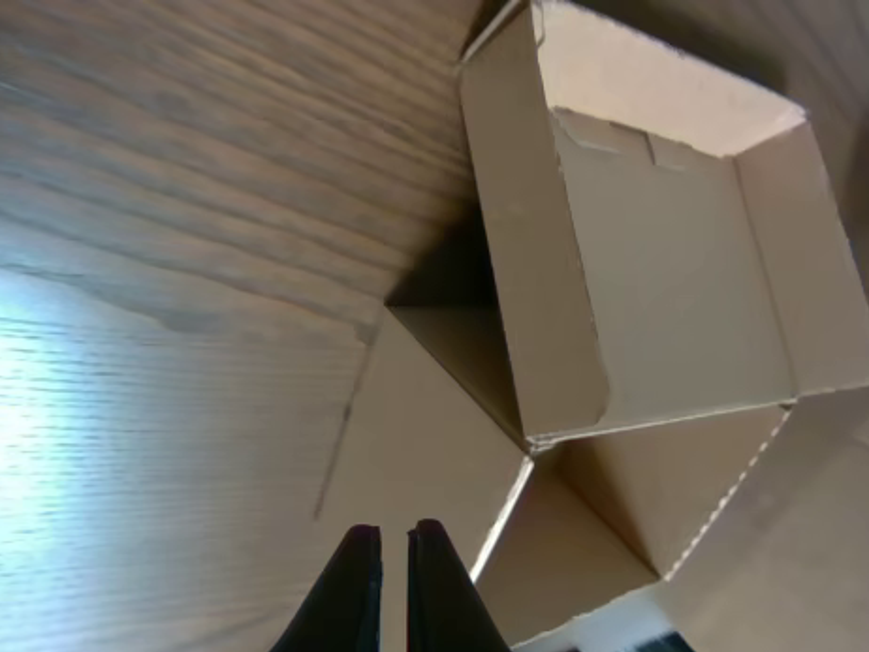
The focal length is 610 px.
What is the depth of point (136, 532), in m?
0.266
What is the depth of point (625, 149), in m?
0.274
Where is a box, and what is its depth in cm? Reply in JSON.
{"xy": [565, 421], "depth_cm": 18.2}
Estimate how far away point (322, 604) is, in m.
0.068
